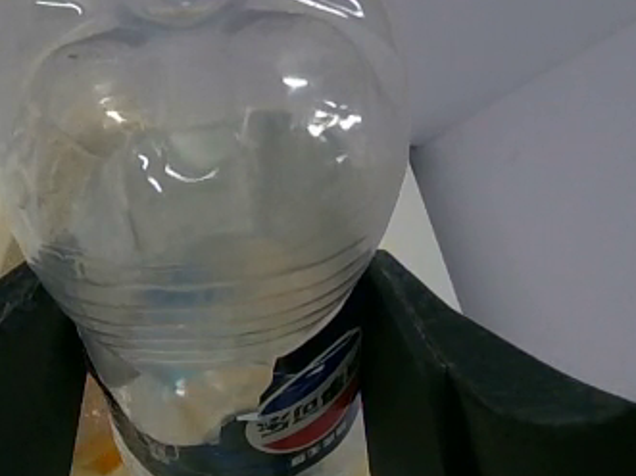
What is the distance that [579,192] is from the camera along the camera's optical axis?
751 mm

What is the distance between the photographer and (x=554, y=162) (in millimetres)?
765

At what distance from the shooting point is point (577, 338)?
775 millimetres

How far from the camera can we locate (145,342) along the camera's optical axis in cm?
11.6

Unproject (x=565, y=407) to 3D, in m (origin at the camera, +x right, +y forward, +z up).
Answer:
(0.023, 0.074, -0.016)

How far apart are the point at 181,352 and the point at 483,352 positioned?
0.05 metres

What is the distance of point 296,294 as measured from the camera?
11.7 centimetres

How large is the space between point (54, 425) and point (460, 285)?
0.78 m

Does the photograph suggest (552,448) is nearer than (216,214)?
Yes

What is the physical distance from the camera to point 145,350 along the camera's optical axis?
0.385 feet

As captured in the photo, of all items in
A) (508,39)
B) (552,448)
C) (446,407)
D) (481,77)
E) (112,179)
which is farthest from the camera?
(481,77)

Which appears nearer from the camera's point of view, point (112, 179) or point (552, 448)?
point (552, 448)

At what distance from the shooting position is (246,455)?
0.13 m

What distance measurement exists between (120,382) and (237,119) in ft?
0.16

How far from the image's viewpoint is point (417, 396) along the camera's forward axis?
95 mm

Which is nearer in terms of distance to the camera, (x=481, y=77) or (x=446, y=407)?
(x=446, y=407)

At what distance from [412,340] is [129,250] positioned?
0.139 feet

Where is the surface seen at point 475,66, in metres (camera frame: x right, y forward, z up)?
(0.143, 0.690, 0.157)

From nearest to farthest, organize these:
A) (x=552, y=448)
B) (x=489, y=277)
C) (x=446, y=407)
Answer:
1. (x=552, y=448)
2. (x=446, y=407)
3. (x=489, y=277)

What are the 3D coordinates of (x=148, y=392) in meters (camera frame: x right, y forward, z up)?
(-0.028, 0.123, -0.025)

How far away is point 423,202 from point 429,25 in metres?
0.30

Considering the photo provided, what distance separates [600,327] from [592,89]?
22.8cm

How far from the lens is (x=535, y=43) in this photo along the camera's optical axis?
2.228ft
